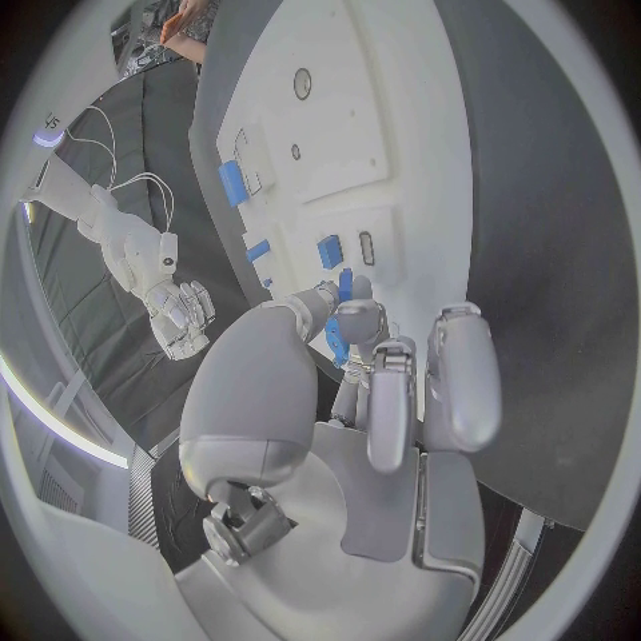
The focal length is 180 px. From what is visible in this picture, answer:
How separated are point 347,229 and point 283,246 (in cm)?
14.0

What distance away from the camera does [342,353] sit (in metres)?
0.246

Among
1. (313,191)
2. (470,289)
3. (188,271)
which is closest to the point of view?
(470,289)

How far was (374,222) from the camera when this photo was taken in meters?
0.126

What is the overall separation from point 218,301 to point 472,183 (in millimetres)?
1373

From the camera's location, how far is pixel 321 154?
0.413 ft

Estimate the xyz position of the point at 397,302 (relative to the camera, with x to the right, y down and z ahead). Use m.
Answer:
(0.068, -0.014, 0.159)

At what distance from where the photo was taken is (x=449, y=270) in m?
0.106

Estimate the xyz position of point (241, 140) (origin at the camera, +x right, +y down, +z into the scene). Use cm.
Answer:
(-10.5, -18.4, 17.3)

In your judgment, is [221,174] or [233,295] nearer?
[221,174]

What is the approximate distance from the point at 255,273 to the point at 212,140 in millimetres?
289

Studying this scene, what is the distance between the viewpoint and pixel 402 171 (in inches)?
3.78

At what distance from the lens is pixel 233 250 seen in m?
0.548

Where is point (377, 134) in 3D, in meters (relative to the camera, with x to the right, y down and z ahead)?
(0.034, -0.094, 0.088)

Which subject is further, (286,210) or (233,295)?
(233,295)

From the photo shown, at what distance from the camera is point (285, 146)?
14.9 cm

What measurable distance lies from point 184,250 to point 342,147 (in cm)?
117.6

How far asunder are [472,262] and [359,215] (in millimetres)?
88

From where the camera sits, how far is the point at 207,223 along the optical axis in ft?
3.029

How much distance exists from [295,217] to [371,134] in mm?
134

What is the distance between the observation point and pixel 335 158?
11.8cm

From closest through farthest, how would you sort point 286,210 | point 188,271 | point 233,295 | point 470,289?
point 470,289, point 286,210, point 188,271, point 233,295

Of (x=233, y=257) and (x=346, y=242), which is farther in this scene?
(x=233, y=257)
